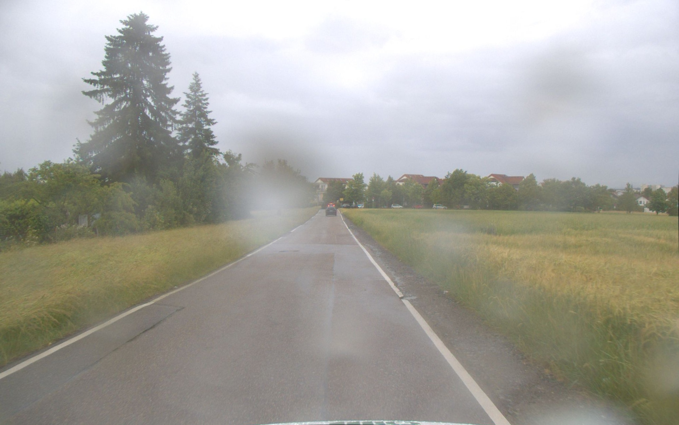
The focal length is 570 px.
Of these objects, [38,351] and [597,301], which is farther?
[38,351]

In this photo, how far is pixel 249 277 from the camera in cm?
1368

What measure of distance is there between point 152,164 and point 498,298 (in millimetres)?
50931

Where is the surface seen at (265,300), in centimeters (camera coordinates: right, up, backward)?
(-135, -148, -968)

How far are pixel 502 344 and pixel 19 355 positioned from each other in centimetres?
548

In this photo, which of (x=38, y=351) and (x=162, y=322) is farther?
(x=162, y=322)

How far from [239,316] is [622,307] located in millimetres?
5043

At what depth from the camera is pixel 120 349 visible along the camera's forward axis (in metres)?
6.48

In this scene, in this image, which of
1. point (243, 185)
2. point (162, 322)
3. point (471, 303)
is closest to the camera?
point (162, 322)

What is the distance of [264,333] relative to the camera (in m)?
7.15

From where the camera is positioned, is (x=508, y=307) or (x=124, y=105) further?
(x=124, y=105)

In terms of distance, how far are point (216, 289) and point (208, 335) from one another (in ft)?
14.1

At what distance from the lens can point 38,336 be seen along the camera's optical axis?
23.4 feet

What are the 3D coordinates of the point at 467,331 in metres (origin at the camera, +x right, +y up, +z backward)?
(1.54, -1.46, -7.18)

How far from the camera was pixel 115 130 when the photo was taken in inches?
1968

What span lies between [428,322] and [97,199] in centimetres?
3215

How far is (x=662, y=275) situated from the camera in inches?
325

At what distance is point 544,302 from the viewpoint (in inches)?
252

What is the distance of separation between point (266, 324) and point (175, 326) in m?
1.24

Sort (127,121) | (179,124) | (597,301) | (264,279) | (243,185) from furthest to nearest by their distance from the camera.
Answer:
(243,185)
(179,124)
(127,121)
(264,279)
(597,301)

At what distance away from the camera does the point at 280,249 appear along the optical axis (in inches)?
881

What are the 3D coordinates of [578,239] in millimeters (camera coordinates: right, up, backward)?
(7118, -878, -17448)

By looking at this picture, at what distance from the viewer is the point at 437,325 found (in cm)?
773
